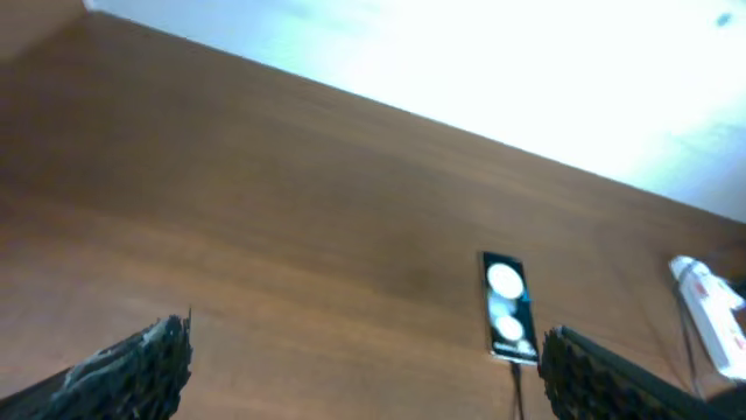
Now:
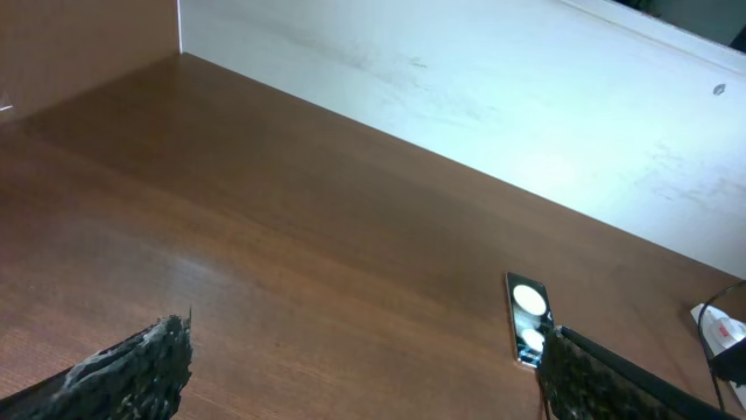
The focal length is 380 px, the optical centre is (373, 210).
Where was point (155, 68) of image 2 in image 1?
[58, 37]
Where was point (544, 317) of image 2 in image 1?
[521, 300]
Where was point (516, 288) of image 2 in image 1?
[492, 269]
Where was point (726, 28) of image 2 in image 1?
out of view
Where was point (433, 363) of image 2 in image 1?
[402, 373]
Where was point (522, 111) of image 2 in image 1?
[499, 58]
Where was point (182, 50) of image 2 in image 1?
[91, 7]
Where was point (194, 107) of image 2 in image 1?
[113, 88]
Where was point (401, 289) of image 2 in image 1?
[367, 291]
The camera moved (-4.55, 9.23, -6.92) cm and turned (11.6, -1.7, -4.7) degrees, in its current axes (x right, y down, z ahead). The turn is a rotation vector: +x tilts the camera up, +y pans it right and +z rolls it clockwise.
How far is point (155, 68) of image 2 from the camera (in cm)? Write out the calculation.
Match in image 1: (58, 37)
Lens distortion: small
With the camera's turn undone = (58, 37) rotated by (-11.6, 1.7, 4.7) degrees = (109, 104)
Parallax in x = 109 - 155 = -46 px
Pixels from centre = 109 - 373 = -264 px
Depth = (focal length * move right - pixels from centre * move ahead) / parallax = (380 * (-4.55) - (-264) * (-6.92)) / (-46) = (-1729 - 1826.88) / (-46) = -3555.88 / (-46) = 77.3 cm
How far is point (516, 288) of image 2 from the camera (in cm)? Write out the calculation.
Match in image 1: (492, 269)
Lens distortion: small
With the camera's turn undone = (492, 269) rotated by (-11.6, 1.7, 4.7) degrees = (503, 363)
Parallax in y = 363 - 288 = 75 px
Pixels from centre = 363 - 210 = 153 px
Depth = (focal length * move down - pixels from centre * move ahead) / parallax = (380 * 9.23 - 153 * (-6.92)) / 75 = (3507.4 - (-1058.76)) / 75 = 4566.16 / 75 = 60.9 cm
